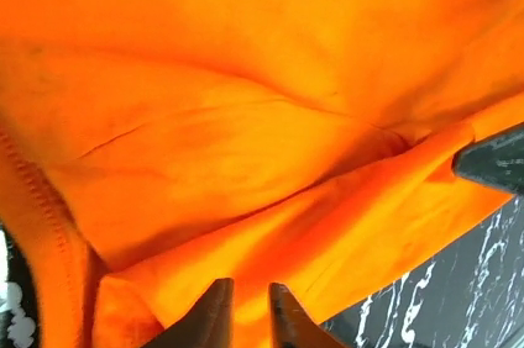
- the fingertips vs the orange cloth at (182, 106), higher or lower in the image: lower
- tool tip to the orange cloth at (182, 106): 0.060 meters
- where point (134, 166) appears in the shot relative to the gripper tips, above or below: above
